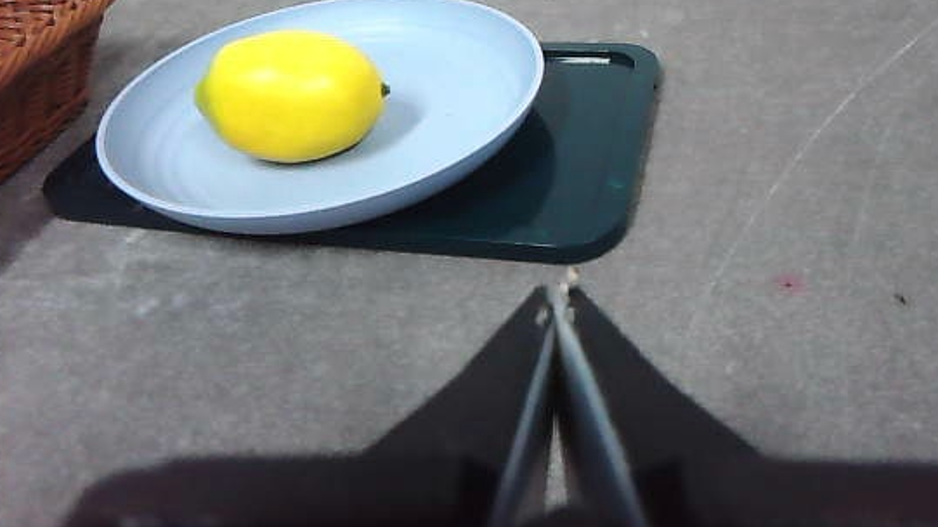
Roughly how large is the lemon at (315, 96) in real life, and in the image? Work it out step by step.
Physical size ≈ 7.6 cm
Edge pixels: (195, 96), (382, 96)
Size in the image = 382 − 195 = 187 px
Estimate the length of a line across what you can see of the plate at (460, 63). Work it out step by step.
Physical size ≈ 18.6 cm
Edge pixels: (99, 159), (542, 71)
Size in the image = √((542 − 99)² + (159 − 71)²) = 452 px
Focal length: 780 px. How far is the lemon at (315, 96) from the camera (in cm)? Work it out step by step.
Distance = focal length × physical size / size in the image = 780 × 7.6 / 187 = 31.7 cm
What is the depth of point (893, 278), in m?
0.28
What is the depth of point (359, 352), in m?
0.27
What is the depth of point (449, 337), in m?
0.27
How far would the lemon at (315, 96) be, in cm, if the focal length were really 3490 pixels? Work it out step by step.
Distance = focal length × physical size / size in the image = 3490 × 7.6 / 187 = 141.8 cm
